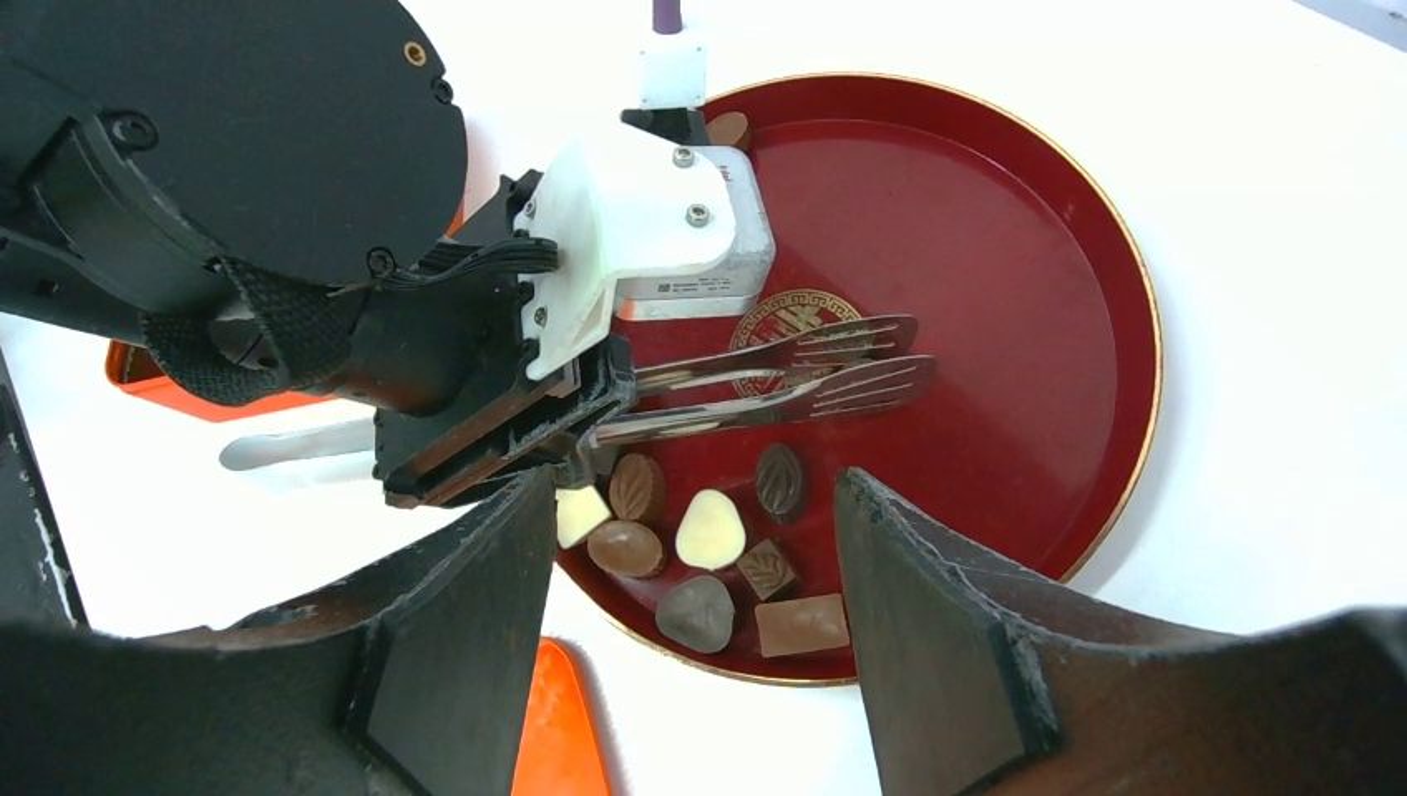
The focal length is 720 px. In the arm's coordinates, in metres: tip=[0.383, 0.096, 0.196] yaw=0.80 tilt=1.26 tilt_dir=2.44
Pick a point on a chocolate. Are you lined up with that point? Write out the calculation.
Chocolate: pixel (803, 629)
Going straight down, the gripper lands at: (785, 577)
Offset right in the image ≈ 0.007 m
Offset up in the image ≈ -0.021 m
Image right, in the arm's axes = (cos(yaw), sin(yaw)) = (cos(0.80), sin(0.80)) = (0.697, 0.717)
Image up, in the arm's axes = (-sin(yaw), cos(yaw)) = (-0.717, 0.697)
Move = offset right · image right + offset up · image up = 0.007 · (0.697, 0.717) + (-0.021) · (-0.717, 0.697) = (0.020, -0.010) m
Goal = tip + move = (0.383, 0.096) + (0.020, -0.010) = (0.403, 0.086) m
Distance to move = √(0.020² + (-0.010)²) = 0.022 m
Lined up (within 0.02 m)? 0.022 ≥ 0.02, so no
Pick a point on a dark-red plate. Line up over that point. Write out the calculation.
Dark-red plate: pixel (944, 223)
Going straight down, the gripper lands at: (785, 577)
Offset right in the image ≈ 0.085 m
Offset up in the image ≈ 0.171 m
Image right, in the arm's axes = (cos(yaw), sin(yaw)) = (cos(0.80), sin(0.80)) = (0.697, 0.717)
Image up, in the arm's axes = (-sin(yaw), cos(yaw)) = (-0.717, 0.697)
Move = offset right · image right + offset up · image up = 0.085 · (0.697, 0.717) + 0.171 · (-0.717, 0.697) = (-0.063, 0.180) m
Goal = tip + move = (0.383, 0.096) + (-0.063, 0.180) = (0.320, 0.276) m
Distance to move = √((-0.063)² + 0.180²) = 0.191 m
Lined up before the move (within 0.02 m)? 0.191 ≥ 0.02, so no
